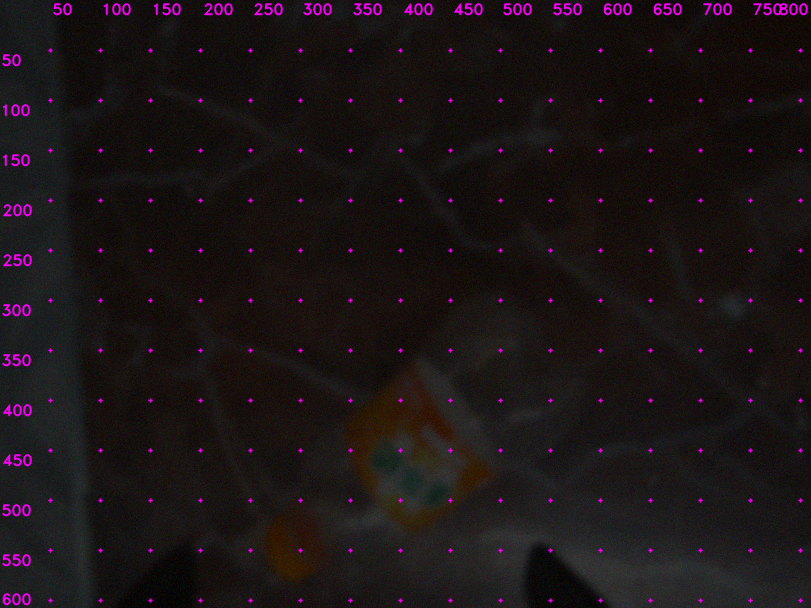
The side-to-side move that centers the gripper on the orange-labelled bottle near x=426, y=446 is 1.0 in to the right.
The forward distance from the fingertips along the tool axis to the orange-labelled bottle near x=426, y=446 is 2.1 in.
